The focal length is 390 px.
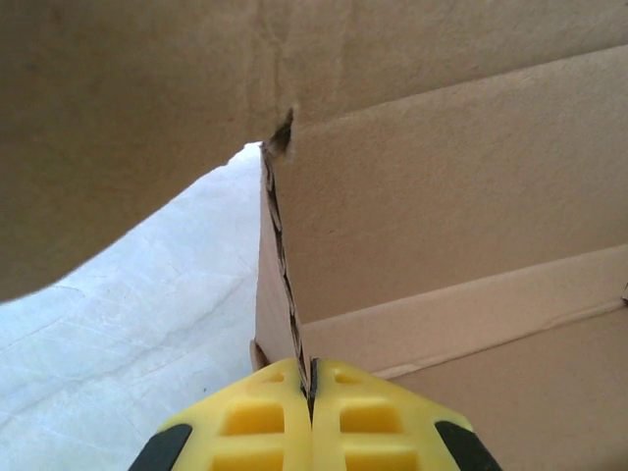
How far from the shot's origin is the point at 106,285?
0.26m

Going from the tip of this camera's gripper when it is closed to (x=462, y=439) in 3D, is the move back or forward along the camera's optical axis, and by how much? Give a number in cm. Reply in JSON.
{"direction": "back", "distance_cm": 3.5}

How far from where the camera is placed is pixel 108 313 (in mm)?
249

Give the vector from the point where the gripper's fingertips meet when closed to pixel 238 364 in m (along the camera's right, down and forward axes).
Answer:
(-0.043, 0.043, 0.141)

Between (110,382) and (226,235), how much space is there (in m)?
0.13

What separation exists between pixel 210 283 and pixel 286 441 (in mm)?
221

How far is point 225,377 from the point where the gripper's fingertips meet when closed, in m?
0.15

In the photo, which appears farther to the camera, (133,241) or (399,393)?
(133,241)

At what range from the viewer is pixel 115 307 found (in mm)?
253

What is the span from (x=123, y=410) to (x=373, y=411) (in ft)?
0.64

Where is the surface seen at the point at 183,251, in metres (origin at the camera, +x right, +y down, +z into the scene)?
(-0.092, 0.011, 0.285)

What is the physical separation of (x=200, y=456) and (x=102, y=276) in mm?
248

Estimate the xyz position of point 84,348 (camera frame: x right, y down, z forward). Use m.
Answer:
(-0.137, 0.069, 0.234)

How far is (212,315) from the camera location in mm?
254

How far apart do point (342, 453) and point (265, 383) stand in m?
0.03

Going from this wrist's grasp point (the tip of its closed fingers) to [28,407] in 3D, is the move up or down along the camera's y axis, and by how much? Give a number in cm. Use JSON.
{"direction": "down", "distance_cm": 6.0}

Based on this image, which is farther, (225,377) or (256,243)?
(256,243)

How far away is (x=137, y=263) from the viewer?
0.28 m

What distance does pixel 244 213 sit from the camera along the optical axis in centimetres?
31.3

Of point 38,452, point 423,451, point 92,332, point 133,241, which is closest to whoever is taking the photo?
point 423,451

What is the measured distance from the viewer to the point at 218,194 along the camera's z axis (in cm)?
32.5

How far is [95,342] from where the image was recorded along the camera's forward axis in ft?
0.78

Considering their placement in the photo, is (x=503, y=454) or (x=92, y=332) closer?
(x=503, y=454)

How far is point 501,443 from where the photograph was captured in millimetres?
211

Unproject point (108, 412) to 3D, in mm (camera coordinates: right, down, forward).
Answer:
(-111, 98, 212)

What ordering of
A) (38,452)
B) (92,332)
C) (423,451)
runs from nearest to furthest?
(423,451) < (38,452) < (92,332)

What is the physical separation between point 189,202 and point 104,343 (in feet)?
0.42
